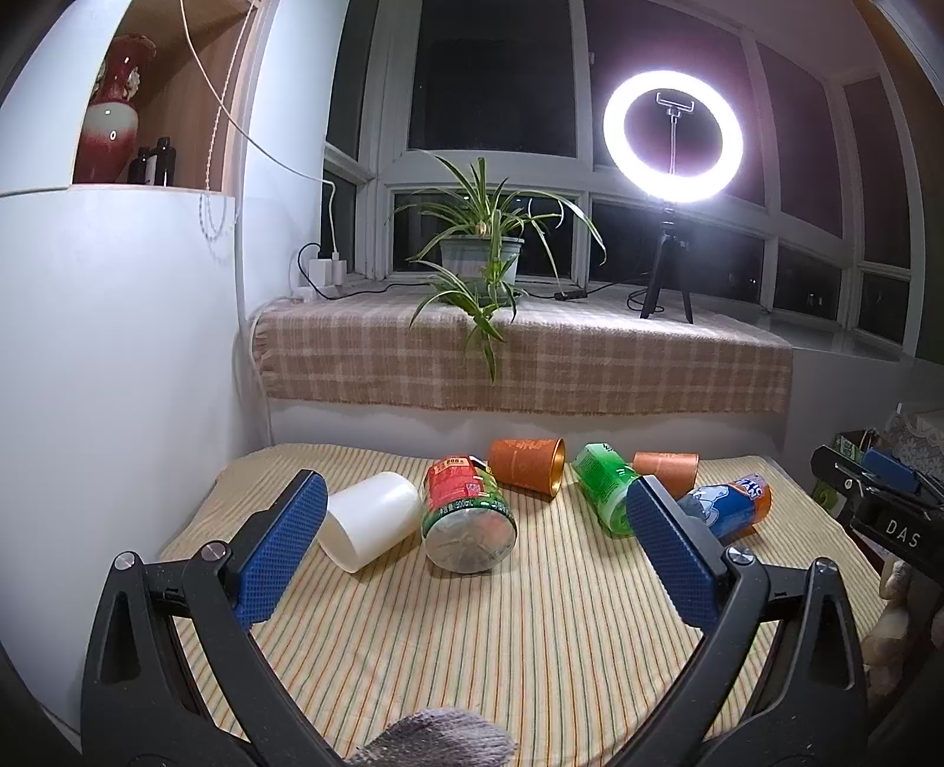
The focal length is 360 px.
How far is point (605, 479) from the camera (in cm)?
37.6
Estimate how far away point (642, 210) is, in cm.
114.5
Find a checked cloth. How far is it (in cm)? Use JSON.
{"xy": [531, 360], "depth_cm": 50.0}
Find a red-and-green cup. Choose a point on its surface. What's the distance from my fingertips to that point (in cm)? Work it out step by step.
Where the fingertips would meet: at (472, 468), depth ≈ 13.1 cm
Red-and-green cup: at (466, 520), depth ≈ 28.6 cm
Ahead = object depth − fingertip depth = 28.6 − 13.1 = 15.5 cm
Right of the fingertips ≈ -0.5 cm
Down from the fingertips ≈ 8.7 cm
Distance = √(ahead² + right² + down²) = √(15.5² + (-0.5)² + 8.7²) = 17.8 cm
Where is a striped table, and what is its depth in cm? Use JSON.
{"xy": [472, 649], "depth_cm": 22.6}
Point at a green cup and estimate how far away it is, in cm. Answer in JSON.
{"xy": [605, 490], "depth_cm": 36.5}
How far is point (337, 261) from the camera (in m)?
0.684
